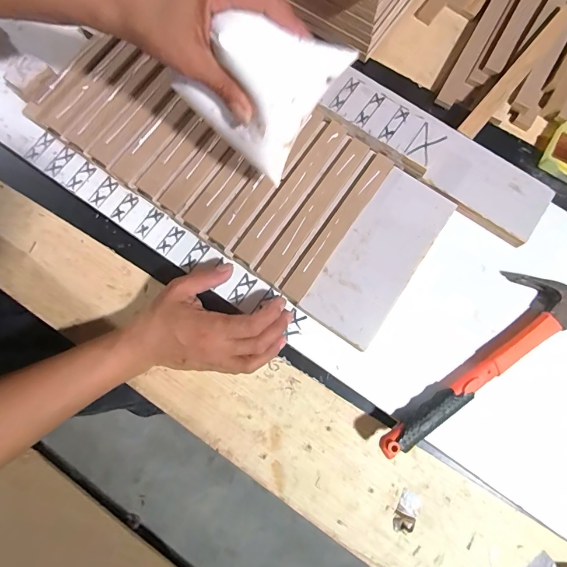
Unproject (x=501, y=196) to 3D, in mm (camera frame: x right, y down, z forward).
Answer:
(234, -93, 396)

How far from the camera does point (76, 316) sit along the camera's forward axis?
398 mm

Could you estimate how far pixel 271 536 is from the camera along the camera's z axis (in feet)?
3.41

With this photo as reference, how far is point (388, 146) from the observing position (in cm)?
39.0

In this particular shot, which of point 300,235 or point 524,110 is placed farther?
point 524,110

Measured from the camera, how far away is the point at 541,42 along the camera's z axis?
0.44 m

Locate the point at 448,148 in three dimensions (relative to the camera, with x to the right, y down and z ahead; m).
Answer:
(0.180, -0.147, 0.404)

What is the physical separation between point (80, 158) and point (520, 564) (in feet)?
2.02

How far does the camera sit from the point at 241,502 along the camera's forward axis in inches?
42.18

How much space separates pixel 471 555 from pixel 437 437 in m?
0.12

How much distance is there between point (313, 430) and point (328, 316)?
0.12m

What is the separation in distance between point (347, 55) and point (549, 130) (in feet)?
1.18

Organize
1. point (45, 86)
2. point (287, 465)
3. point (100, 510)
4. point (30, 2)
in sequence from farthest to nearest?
point (100, 510) → point (45, 86) → point (287, 465) → point (30, 2)

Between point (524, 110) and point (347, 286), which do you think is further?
point (524, 110)

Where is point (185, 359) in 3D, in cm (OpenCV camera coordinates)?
(-9.5, 7.3, 35.7)

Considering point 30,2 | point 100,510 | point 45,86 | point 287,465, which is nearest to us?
point 30,2

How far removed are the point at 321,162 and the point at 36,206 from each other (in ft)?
1.07

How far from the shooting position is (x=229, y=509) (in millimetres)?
1066

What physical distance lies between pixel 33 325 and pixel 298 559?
0.98 m

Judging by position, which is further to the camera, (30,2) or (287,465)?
(287,465)

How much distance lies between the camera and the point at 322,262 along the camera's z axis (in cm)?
37.4

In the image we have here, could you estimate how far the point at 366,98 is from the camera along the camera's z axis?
0.40 meters

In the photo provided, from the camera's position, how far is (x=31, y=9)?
264 millimetres
